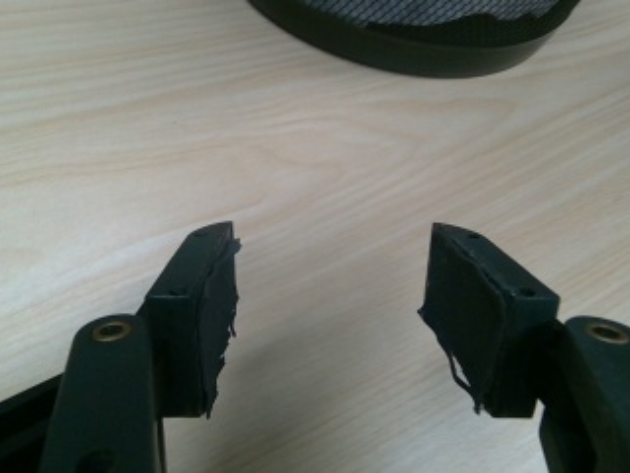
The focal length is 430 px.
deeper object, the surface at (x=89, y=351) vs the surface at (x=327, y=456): the surface at (x=327, y=456)
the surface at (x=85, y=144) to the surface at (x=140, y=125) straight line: 2.1 centimeters
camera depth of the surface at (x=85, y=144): 14.8 centimeters
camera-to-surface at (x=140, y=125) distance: 15.6 centimeters
